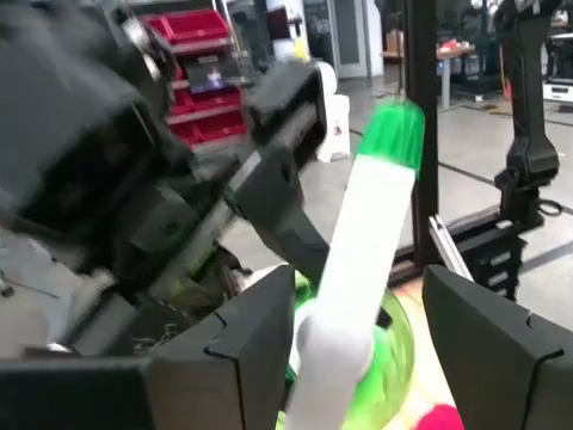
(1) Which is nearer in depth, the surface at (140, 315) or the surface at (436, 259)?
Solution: The surface at (140, 315), by the look of it.
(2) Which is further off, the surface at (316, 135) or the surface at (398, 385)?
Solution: The surface at (316, 135) is the farther one.
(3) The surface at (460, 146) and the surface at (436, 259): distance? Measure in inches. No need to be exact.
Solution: Straight line: 144 in.
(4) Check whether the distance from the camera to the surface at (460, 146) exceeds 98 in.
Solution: Yes
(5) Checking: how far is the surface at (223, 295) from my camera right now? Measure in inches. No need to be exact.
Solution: 20 in from the camera.
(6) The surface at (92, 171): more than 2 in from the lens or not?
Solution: Yes
